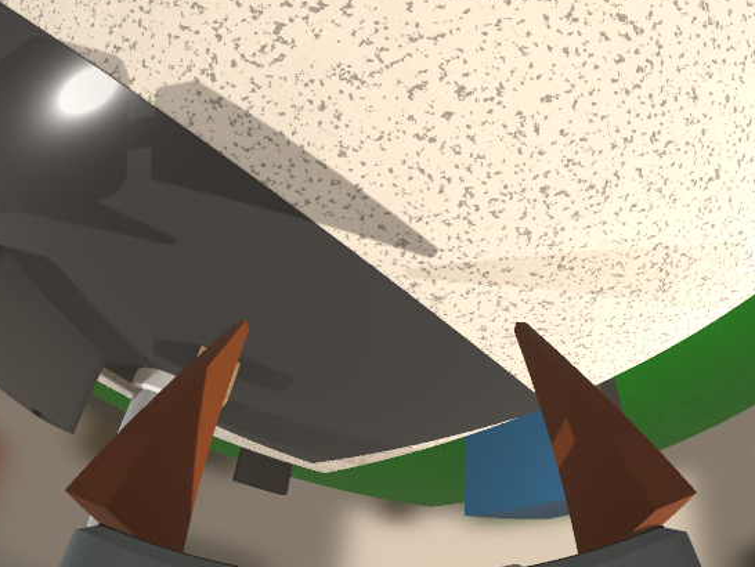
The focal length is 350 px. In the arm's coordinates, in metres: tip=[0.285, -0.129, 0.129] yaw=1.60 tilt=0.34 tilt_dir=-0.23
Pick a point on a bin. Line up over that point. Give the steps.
Bin: at (22, 340)
Going straight down, the gripper lands at: (389, 260)
Error right in the image ≈ -0.300 m
Error up in the image ≈ -0.057 m
Image right, in the arm's axes = (cos(yaw), sin(yaw)) = (cos(1.60), sin(1.60)) = (-0.029, 1.000)
Image up, in the arm's axes = (-sin(yaw), cos(yaw)) = (-1.000, -0.029)
Move = error right · image right + error up · image up = -0.300 · (-0.029, 1.000) + (-0.057) · (-1.000, -0.029) = (0.066, -0.298) m
New position = tip + move = (0.285, -0.129) + (0.066, -0.298) = (0.351, -0.427) m
Distance to move = √(0.066² + (-0.298)²) = 0.305 m
Already lined up (within 0.02 m)? 0.305 ≥ 0.02, so no
